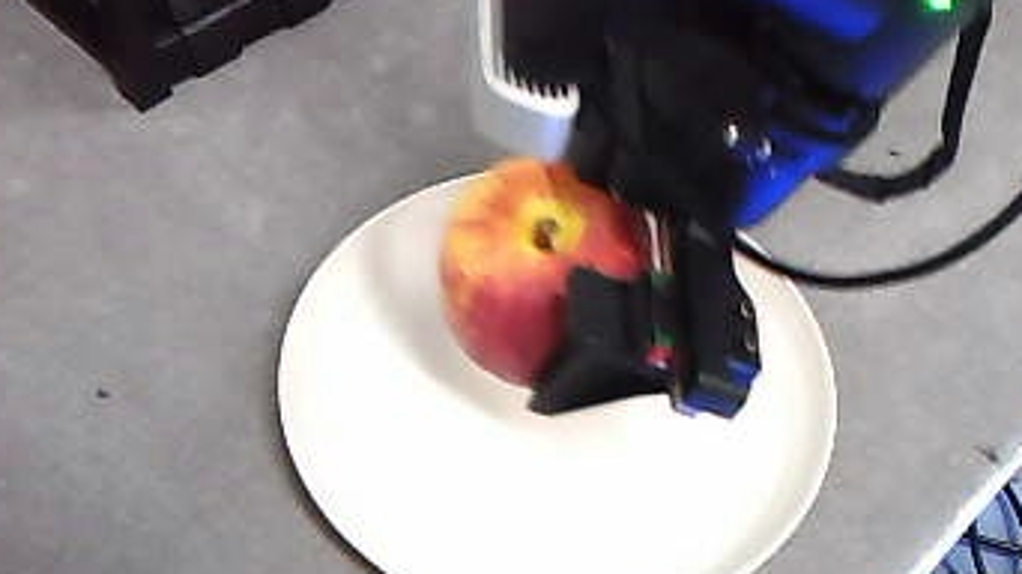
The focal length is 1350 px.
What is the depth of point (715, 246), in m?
0.42
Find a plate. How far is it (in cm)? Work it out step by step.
Pixel: (599, 518)
Opposite edges: (285, 343), (812, 500)
Size in pixels = √((812 − 285)² + (500 − 343)²) = 550 px
Actual size ≈ 19.7 cm
Depth = focal length × actual size ÷ size in pixels = 1350 × 19.7 ÷ 550 = 48.4 cm
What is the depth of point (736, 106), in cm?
36.8
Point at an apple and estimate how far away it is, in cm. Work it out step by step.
Pixel: (533, 222)
Opposite edges: (454, 334), (594, 186)
Size in pixels = √((594 − 454)² + (334 − 186)²) = 204 px
Actual size ≈ 6.8 cm
Depth = focal length × actual size ÷ size in pixels = 1350 × 6.8 ÷ 204 = 45.0 cm
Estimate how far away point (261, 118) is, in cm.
56.7
